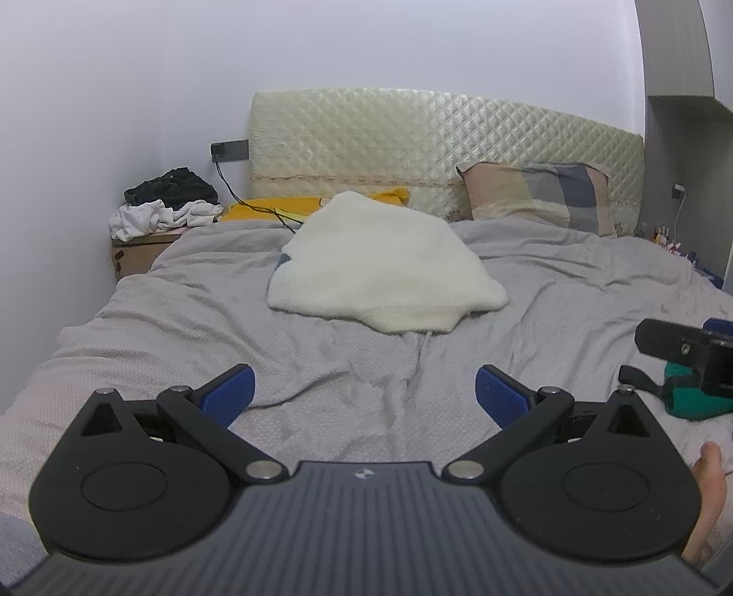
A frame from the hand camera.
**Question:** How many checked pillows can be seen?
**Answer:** One pillow.

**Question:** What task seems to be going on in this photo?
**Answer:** It looks like a gripper is being used to handle or tidy a piece of fabric, though nothing is being held yet.

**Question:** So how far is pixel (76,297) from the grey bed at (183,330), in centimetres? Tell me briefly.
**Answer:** Around 76.6 cm, point to point.

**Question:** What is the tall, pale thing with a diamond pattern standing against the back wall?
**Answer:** It is a padded, quilted headboard.

